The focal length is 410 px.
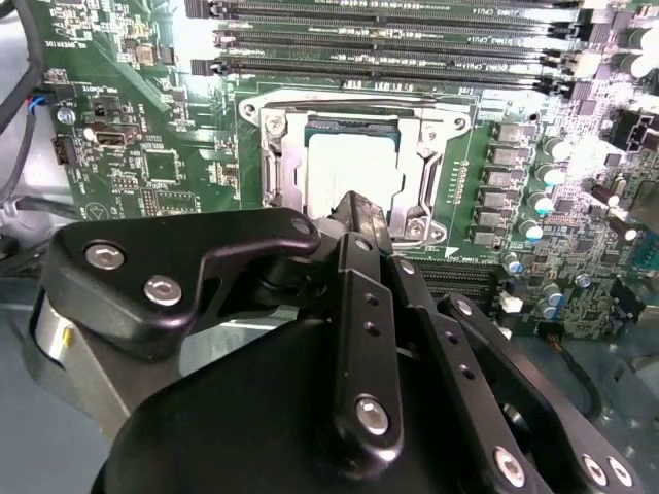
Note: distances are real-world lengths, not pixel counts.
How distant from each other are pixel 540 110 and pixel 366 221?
0.101 m

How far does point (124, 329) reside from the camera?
6.9cm

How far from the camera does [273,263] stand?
4.31 inches

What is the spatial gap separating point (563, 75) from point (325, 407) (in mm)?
163

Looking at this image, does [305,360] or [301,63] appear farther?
[301,63]

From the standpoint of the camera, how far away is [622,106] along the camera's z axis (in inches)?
6.92

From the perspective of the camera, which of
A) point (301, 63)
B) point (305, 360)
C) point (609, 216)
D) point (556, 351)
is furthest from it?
point (556, 351)

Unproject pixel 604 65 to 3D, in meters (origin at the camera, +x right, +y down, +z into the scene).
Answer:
(0.115, -0.074, 0.168)

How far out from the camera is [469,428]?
2.78 inches

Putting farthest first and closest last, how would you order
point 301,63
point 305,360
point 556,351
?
1. point 556,351
2. point 301,63
3. point 305,360

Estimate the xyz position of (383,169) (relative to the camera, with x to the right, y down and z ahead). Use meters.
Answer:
(0.025, -0.034, 0.188)

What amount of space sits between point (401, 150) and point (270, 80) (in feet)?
0.215

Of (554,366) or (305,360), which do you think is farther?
(554,366)

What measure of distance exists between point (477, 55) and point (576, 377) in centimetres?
16.9

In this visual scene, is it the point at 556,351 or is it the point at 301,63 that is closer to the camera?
the point at 301,63

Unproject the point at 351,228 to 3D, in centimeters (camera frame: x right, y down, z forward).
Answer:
(0.8, -0.5, 13.8)

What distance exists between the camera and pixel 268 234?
105 mm

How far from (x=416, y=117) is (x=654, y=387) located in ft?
0.517

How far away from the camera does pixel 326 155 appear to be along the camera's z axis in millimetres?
186

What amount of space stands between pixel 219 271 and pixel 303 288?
28 millimetres

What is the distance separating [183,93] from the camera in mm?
184

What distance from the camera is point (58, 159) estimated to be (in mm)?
197

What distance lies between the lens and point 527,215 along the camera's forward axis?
20.3 centimetres
